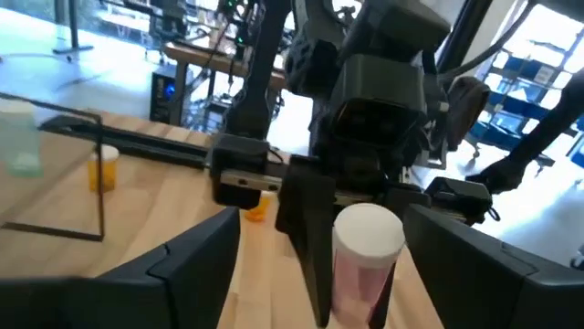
Forward gap along the approach axis between gripper tips and the small teal bottle at pixel column 19, row 132? Use a full sentence.
=> For the fingertips to be even with the small teal bottle at pixel column 19, row 132, the arm must advance 13.9 cm.
Distance between end-effector fingertips and the pink bottle at pixel column 368, row 229? Use a full sentence.
=> The Euclidean distance from the gripper fingertips to the pink bottle at pixel column 368, row 229 is 1.8 cm.
is the small teal bottle at pixel column 19, row 132 on the gripper's right side
True or false?
=> False.
